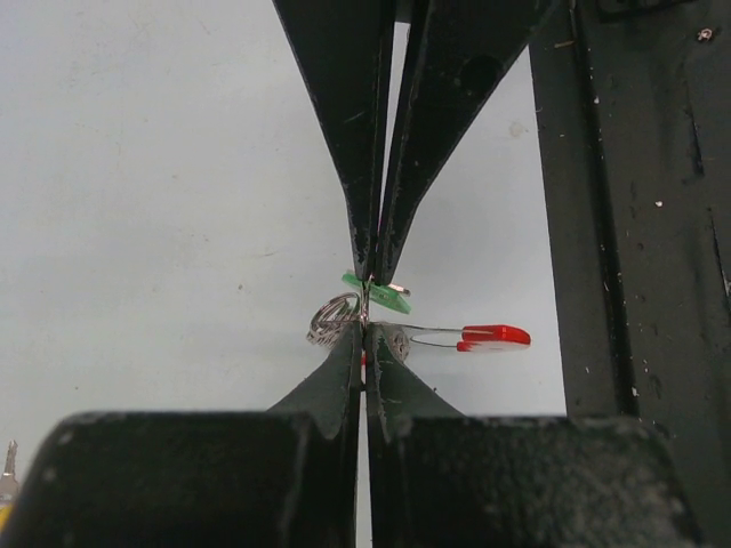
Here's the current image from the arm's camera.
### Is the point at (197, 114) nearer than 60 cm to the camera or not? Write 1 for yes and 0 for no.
1

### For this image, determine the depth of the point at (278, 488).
3.3 cm

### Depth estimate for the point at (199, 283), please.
39.1 cm

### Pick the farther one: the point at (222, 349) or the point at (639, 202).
the point at (222, 349)

